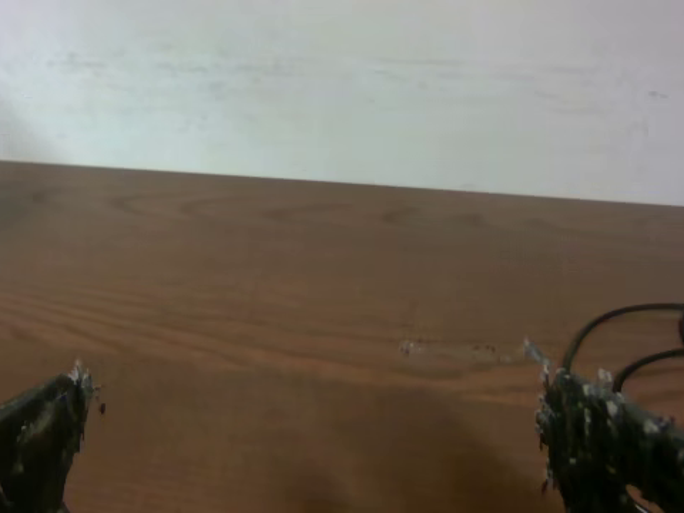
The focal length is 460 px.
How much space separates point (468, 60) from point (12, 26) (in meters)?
0.570

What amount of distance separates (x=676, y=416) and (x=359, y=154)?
416mm

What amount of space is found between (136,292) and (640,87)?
1.880 ft

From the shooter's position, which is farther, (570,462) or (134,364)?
(134,364)

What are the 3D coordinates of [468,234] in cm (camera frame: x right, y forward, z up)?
(13.5, 51.2, 2.4)

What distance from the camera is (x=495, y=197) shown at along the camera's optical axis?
599 mm

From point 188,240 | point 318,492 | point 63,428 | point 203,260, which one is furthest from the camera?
point 188,240

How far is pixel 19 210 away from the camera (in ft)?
1.709

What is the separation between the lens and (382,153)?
59.6 centimetres

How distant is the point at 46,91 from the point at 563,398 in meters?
0.717

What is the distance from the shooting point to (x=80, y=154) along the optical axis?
2.086 ft

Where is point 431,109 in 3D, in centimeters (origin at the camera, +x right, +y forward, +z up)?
(10.6, 56.4, 17.7)

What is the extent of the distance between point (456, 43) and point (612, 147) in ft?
0.731

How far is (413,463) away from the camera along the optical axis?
0.273 m

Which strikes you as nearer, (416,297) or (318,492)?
(318,492)

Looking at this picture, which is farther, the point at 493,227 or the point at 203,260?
the point at 493,227

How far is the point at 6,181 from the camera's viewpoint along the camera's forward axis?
0.592 metres

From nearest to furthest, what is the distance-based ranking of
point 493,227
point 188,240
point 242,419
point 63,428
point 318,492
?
point 63,428 → point 318,492 → point 242,419 → point 188,240 → point 493,227

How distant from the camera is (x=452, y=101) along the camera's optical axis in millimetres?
558

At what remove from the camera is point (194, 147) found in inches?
24.20

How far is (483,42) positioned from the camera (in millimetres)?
523

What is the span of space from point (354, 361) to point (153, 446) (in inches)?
5.78

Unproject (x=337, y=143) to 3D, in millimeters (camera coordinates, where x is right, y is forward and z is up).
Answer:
(-7, 594, 145)
